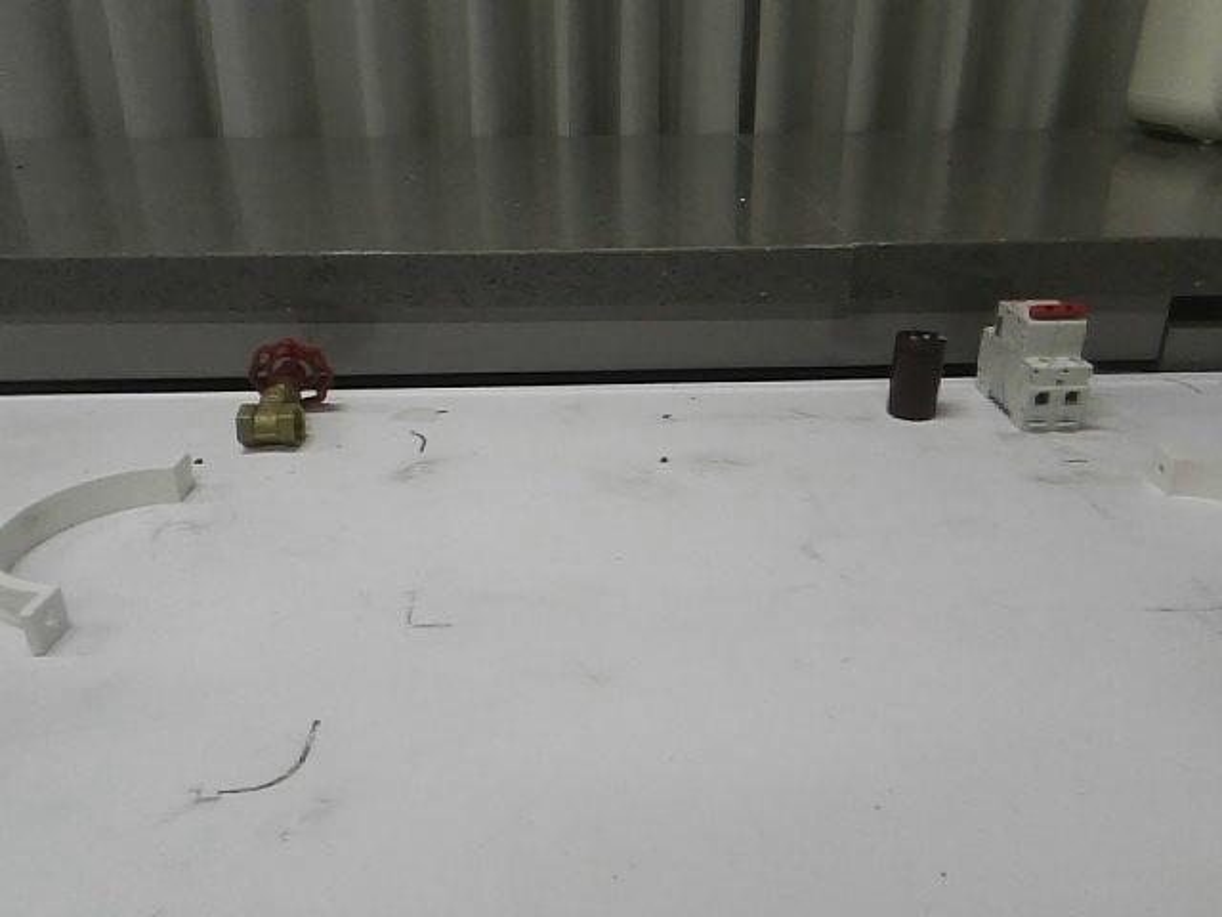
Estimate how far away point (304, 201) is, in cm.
126.7
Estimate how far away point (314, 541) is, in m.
0.470
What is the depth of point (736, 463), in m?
0.546
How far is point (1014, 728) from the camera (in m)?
0.340
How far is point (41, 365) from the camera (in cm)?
65.7
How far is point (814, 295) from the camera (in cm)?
62.5
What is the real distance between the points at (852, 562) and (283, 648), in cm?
25.8
